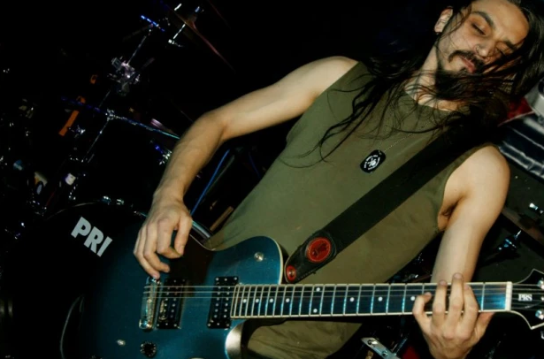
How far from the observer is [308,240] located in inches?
80.8

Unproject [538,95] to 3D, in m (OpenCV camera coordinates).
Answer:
(2.61, -0.83, 4.21)

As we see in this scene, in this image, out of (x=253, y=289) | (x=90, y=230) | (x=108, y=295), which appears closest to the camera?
(x=253, y=289)

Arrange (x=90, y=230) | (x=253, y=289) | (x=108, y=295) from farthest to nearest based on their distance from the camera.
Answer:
(x=90, y=230), (x=108, y=295), (x=253, y=289)

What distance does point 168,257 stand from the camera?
2075 millimetres

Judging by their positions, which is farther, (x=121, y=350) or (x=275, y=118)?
(x=275, y=118)

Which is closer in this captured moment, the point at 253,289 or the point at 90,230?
the point at 253,289

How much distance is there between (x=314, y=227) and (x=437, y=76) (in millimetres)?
1066

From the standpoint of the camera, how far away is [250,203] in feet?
7.60

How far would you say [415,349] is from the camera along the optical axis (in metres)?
3.38

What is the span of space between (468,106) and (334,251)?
107 cm

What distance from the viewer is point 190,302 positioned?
6.73 feet

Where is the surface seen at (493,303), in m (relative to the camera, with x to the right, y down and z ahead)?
(0.84, 0.47, 1.62)

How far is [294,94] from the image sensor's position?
2563 millimetres

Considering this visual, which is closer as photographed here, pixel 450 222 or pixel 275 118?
pixel 450 222

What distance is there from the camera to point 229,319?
1908 millimetres

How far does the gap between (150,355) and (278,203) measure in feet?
3.02

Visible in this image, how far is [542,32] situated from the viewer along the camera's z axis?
7.90 feet

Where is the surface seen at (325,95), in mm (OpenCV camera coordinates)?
(309, -480, 2508)

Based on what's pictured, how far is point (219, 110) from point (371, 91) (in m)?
0.88

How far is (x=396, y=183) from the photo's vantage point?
2.14 metres

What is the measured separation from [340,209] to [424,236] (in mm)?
432

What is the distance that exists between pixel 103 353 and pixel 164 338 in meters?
0.38
